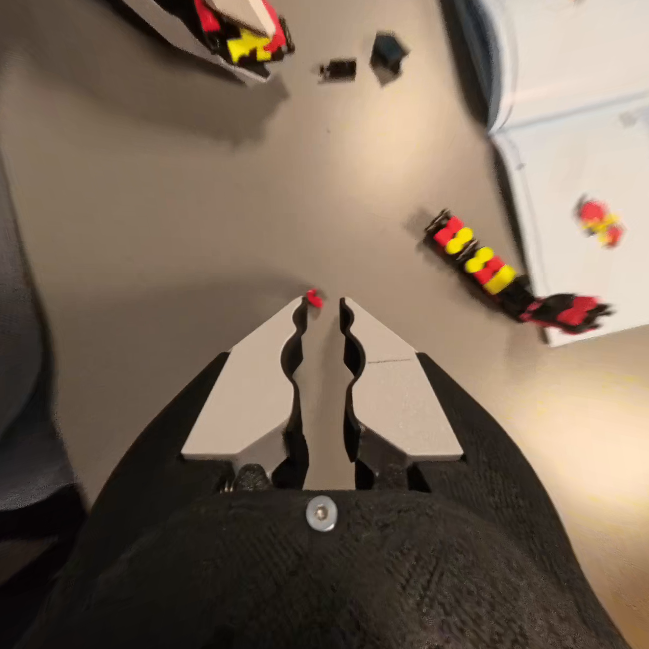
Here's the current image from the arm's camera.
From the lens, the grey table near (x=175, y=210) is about one hundred sixty-seven millimetres away.
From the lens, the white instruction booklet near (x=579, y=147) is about one hundred fifty-eight millimetres away.
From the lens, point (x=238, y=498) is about fifty-two millimetres away.
